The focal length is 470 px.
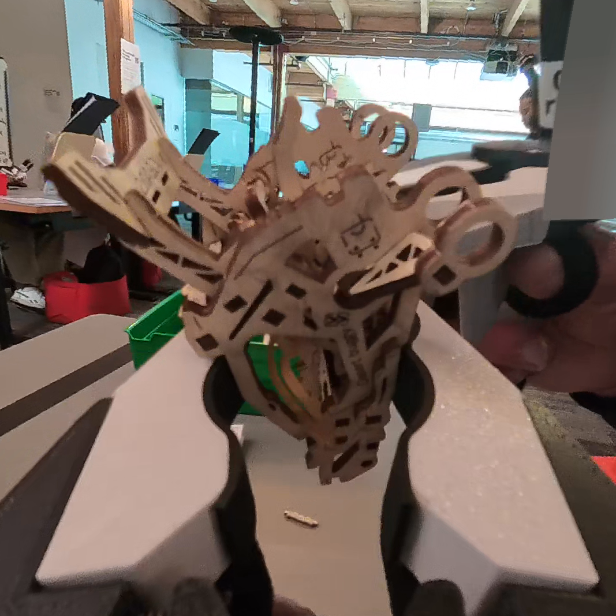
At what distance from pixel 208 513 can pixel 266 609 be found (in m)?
0.30

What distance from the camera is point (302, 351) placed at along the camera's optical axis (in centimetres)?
10.7

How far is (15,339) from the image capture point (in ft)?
8.27

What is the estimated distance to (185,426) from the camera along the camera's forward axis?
8.4 cm

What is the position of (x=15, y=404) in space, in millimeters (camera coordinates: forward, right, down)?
(566, -352, 120)

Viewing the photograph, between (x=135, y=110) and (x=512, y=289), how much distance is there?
0.442 feet

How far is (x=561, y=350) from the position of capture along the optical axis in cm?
21.7

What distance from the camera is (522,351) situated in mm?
202

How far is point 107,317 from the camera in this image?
899mm

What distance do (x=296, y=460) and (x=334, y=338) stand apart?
0.42 m

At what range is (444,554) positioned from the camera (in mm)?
63

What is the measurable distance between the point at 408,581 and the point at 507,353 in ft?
0.74

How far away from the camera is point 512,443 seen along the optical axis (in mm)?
78

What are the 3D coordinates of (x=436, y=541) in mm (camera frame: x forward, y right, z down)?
(64, 19, 34)

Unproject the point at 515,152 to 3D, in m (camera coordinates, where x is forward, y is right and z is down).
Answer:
(0.201, 0.089, -0.065)

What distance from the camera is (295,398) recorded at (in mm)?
114
